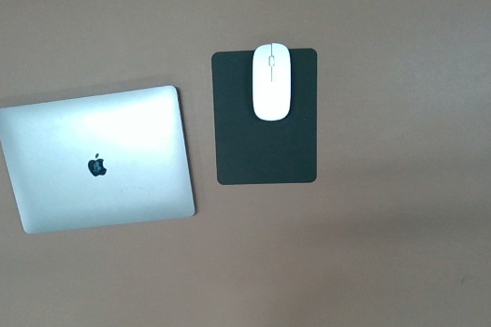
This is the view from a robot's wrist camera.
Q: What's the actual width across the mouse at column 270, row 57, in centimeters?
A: 5.7 cm
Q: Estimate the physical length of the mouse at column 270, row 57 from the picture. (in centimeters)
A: 11.4 cm
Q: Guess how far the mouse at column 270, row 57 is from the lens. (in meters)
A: 0.544 m
